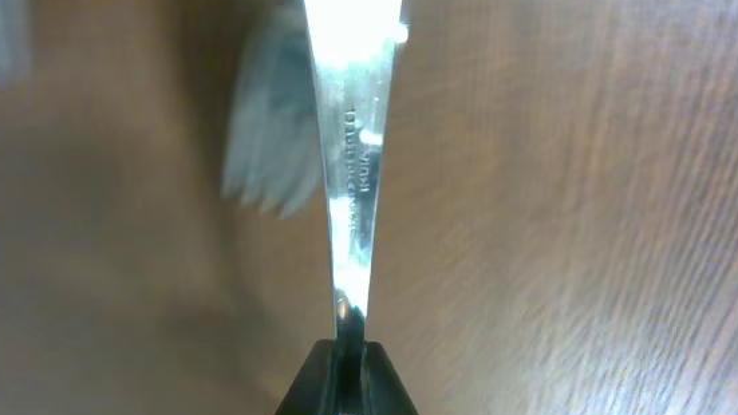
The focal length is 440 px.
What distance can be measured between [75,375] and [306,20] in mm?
142

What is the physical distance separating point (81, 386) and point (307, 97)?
13.1 cm

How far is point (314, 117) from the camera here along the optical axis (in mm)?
112

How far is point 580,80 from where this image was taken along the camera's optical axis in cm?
10.9

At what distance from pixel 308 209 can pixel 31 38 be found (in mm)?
82

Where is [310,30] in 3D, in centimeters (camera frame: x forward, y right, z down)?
(10.0, -1.4, -4.1)

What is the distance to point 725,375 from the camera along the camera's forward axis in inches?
5.76

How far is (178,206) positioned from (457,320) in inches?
3.56

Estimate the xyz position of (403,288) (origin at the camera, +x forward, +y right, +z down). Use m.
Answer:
(0.132, 0.010, 0.024)

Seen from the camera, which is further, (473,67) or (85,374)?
(85,374)

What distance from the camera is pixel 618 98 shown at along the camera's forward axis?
0.365 ft

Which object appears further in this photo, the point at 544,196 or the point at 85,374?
the point at 85,374

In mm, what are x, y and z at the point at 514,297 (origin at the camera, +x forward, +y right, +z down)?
(134, 44, 27)

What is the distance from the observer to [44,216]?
12.2 cm

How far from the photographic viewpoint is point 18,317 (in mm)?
136

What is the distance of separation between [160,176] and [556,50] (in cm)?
10.8

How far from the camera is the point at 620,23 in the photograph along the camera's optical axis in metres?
0.104

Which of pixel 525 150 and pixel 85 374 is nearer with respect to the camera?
pixel 525 150

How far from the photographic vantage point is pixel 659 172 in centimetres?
11.9

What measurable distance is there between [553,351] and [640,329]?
27 millimetres

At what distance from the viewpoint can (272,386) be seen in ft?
0.485
